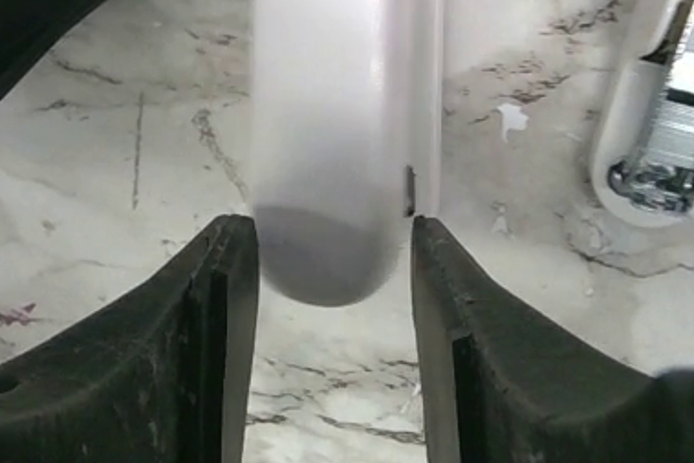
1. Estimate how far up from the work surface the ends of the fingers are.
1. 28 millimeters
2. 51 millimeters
2
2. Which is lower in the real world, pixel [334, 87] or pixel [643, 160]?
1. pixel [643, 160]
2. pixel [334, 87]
1
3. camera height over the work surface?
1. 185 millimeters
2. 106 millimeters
1
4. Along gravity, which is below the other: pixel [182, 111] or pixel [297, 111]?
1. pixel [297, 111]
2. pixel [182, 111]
2
